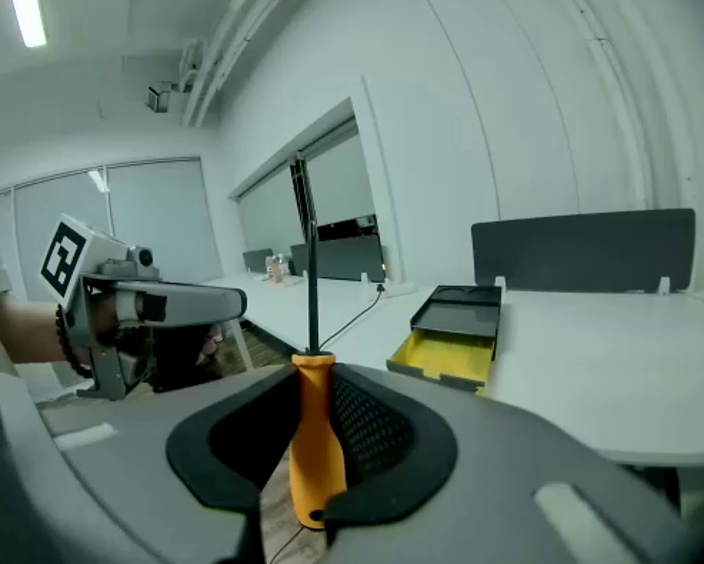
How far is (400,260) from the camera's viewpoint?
3.584ft

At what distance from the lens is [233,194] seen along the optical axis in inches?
92.02

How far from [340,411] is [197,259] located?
2.819 meters

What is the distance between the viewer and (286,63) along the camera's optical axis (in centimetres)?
111.3

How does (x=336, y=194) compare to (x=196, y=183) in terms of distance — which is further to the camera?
(x=196, y=183)

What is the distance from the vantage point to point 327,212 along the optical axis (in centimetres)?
159.0

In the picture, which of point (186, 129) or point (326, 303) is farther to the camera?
point (186, 129)

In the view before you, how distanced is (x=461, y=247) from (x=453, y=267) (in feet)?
0.325

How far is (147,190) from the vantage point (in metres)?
1.656

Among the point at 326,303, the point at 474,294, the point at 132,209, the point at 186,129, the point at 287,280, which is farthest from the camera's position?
the point at 186,129

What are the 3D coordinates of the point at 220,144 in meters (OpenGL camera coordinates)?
(-1.728, 1.849, -2.205)

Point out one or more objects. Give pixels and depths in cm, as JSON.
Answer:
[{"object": "screwdriver", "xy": [316, 447], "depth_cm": 10.7}]

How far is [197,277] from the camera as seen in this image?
7.227 feet

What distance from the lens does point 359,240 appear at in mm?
1125

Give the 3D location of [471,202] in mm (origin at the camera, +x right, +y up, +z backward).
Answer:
(498, 312, -807)

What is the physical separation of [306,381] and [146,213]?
2.880 metres

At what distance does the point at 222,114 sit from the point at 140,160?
121.9 cm

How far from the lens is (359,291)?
1.056m
